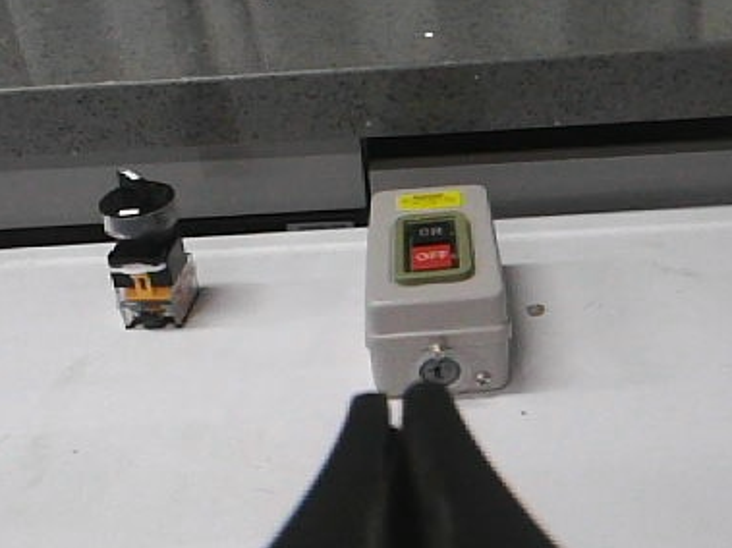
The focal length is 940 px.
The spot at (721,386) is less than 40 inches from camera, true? Yes
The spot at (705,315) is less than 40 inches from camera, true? Yes
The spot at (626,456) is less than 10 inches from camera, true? No
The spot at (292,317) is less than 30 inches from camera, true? Yes
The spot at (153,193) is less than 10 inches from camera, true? No
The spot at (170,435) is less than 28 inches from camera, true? Yes
